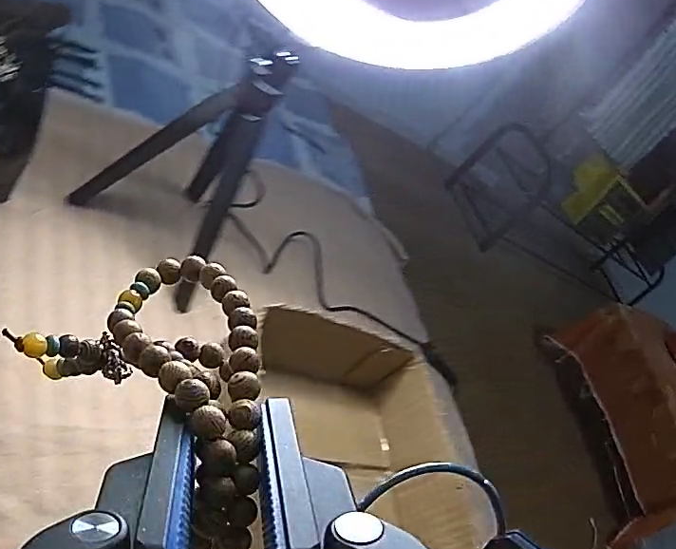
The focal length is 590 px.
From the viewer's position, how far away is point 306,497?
0.09 m

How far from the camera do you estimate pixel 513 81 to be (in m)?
2.22

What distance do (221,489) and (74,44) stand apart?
64.3 cm

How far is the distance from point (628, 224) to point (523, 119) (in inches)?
26.72

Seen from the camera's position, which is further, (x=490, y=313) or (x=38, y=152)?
(x=490, y=313)

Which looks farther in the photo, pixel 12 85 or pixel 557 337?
pixel 557 337

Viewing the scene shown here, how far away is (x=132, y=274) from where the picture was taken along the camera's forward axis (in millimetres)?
426

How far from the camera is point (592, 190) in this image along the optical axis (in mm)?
2186

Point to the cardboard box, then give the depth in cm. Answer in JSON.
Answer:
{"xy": [373, 370], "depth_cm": 49.7}

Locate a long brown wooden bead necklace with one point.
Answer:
[212, 351]

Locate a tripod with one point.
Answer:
(221, 161)

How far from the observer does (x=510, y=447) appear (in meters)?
1.35

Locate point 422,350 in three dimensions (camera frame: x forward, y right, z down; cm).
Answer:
(64.9, 9.5, 8.4)

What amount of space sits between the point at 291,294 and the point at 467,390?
0.94m

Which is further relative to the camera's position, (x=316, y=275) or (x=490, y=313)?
(x=490, y=313)

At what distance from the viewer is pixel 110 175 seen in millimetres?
426

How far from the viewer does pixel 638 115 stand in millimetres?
1938

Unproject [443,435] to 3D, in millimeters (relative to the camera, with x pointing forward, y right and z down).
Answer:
(453, 88, 127)

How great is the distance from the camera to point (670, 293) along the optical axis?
2882mm

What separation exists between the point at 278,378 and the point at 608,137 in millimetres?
1956
